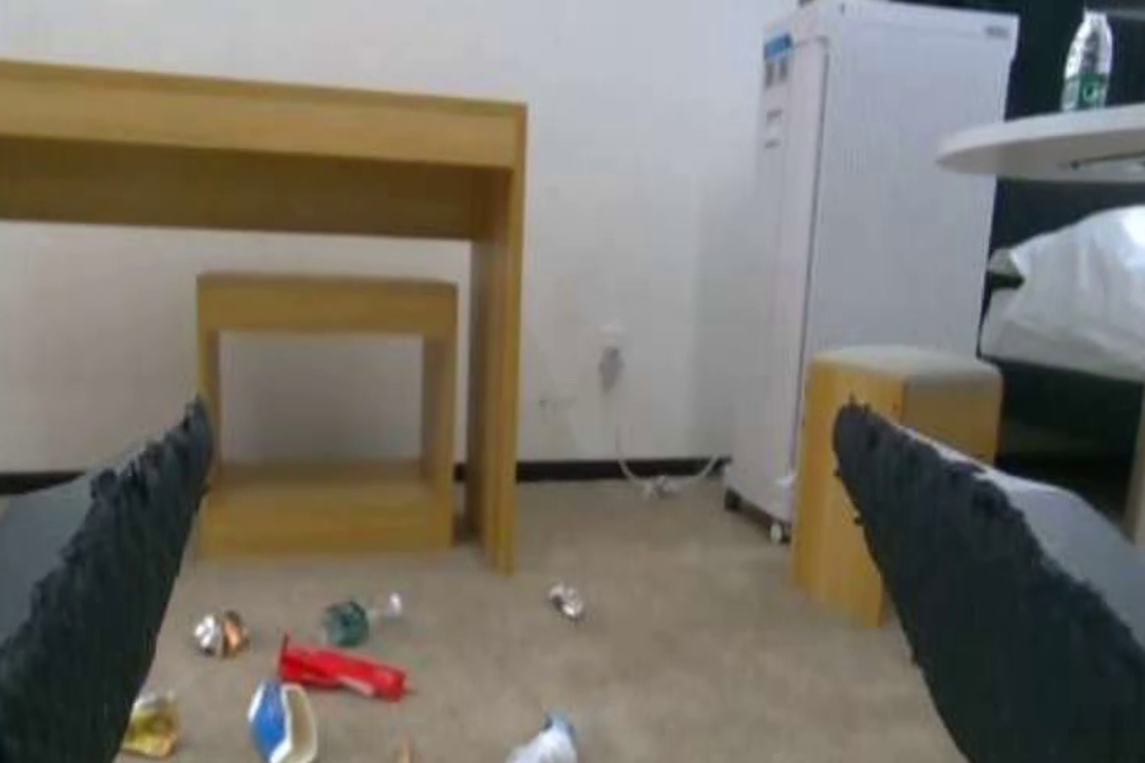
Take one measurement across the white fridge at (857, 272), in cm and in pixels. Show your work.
Actual span ≈ 58.1 cm
Opposite edges: (745, 259), (983, 288)
Span in pixels = sqrt((983 - 745)^2 + (288 - 259)^2) = 240 px
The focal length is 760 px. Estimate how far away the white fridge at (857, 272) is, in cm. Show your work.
Distance = focal length * actual span / span in pixels = 760 * 58.1 / 240 = 184.0 cm
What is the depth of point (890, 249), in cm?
183.5
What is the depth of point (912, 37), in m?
1.771
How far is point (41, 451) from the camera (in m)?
1.998
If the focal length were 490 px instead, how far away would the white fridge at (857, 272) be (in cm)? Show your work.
Distance = focal length * actual span / span in pixels = 490 * 58.1 / 240 = 118.6 cm
